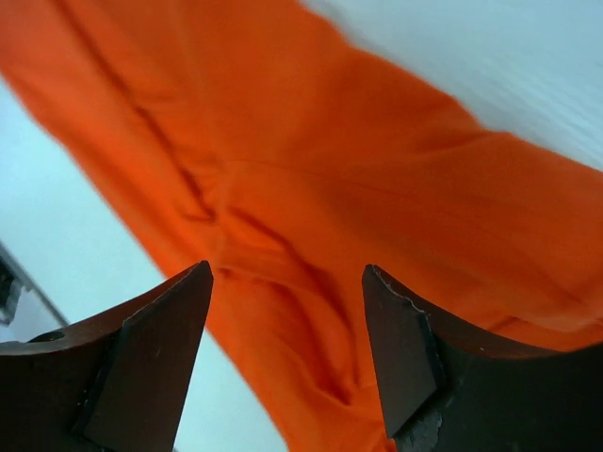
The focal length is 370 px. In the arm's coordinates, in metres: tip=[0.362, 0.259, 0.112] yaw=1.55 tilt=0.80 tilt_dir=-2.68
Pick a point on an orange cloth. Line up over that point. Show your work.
Orange cloth: pixel (256, 146)
Going straight down, the gripper lands at: (348, 236)
Error right in the image ≈ -0.061 m
Error up in the image ≈ 0.053 m
Image right, in the arm's axes = (cos(yaw), sin(yaw)) = (cos(1.55), sin(1.55)) = (0.021, 1.000)
Image up, in the arm's axes = (-sin(yaw), cos(yaw)) = (-1.000, 0.021)
Move = error right * image right + error up * image up = -0.061 * (0.021, 1.000) + 0.053 * (-1.000, 0.021) = (-0.054, -0.060) m
Goal = tip + move = (0.362, 0.259) + (-0.054, -0.060) = (0.308, 0.199) m
Length of the move = sqrt((-0.054)^2 + (-0.060)^2) = 0.081 m
Lined up before moving (within 0.02 m)? 0.081 >= 0.02, so no
